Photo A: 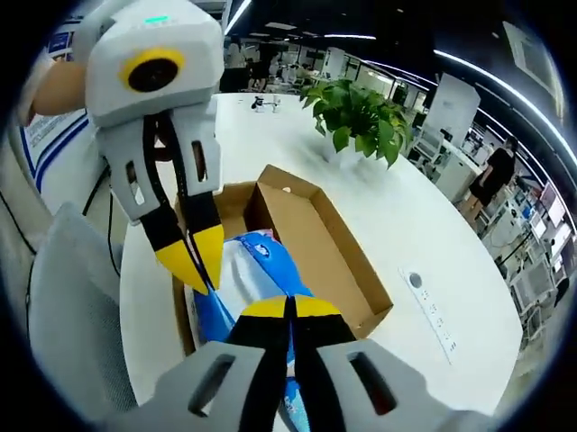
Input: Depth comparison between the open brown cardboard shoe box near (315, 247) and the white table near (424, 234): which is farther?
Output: The white table.
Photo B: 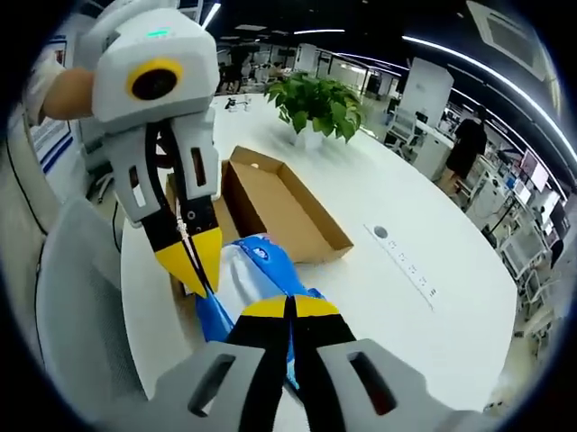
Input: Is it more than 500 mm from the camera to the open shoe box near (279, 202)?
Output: No.
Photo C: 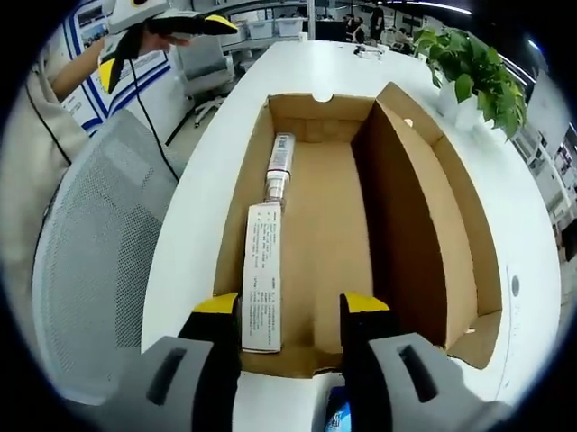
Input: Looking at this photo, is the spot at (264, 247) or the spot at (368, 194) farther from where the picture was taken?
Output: The spot at (368, 194).
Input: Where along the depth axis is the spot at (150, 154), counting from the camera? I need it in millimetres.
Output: 237 mm.
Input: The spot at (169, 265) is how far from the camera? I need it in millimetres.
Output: 202 mm.
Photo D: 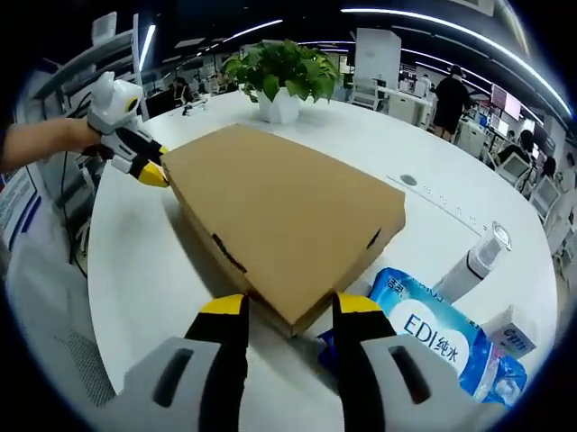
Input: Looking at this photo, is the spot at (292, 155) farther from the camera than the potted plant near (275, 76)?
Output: No.
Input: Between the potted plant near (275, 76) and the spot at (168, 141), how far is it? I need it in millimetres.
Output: 435 mm.
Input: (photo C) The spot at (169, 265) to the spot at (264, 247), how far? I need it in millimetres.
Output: 156 mm.
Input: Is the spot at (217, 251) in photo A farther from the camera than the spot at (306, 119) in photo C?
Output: No.
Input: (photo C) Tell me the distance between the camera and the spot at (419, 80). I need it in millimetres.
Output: 518 mm.
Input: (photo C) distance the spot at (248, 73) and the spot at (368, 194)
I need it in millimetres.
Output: 614 mm.
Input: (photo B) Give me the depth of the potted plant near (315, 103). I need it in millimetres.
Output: 543 mm.
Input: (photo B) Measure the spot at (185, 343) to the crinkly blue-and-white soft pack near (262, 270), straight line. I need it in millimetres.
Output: 219 mm.
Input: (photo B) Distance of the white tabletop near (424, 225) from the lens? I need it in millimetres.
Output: 489 mm.
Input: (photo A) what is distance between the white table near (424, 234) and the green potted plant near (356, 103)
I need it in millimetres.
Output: 423 mm.
